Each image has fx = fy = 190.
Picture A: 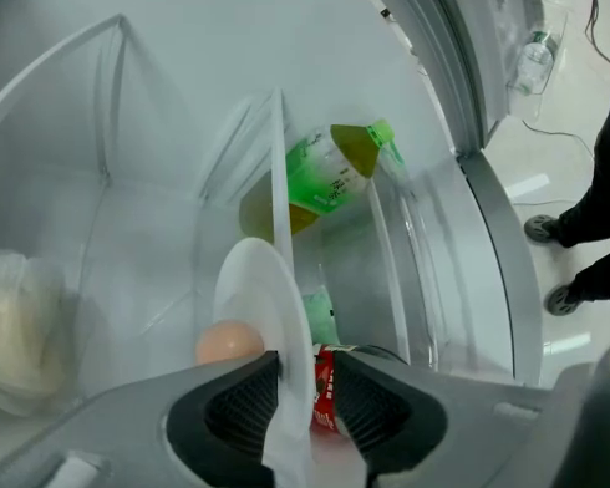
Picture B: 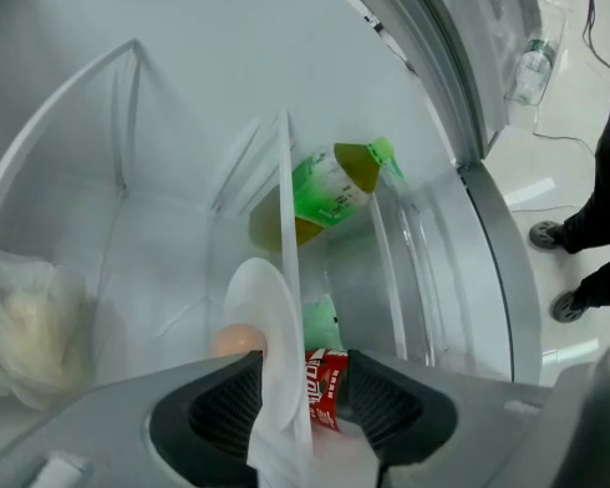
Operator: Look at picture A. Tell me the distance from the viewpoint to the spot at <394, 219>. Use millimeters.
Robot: 270 mm from the camera.
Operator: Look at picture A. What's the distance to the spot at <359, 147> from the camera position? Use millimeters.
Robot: That's 219 mm.
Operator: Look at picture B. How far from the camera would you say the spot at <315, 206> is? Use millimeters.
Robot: Approximately 274 mm.
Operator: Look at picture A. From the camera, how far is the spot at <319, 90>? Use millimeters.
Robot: About 205 mm from the camera.
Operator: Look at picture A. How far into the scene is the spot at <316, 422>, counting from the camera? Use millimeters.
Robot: It's 145 mm away.
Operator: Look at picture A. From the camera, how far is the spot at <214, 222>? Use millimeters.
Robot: Roughly 380 mm.
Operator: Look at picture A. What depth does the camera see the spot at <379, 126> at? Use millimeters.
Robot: 210 mm or so.
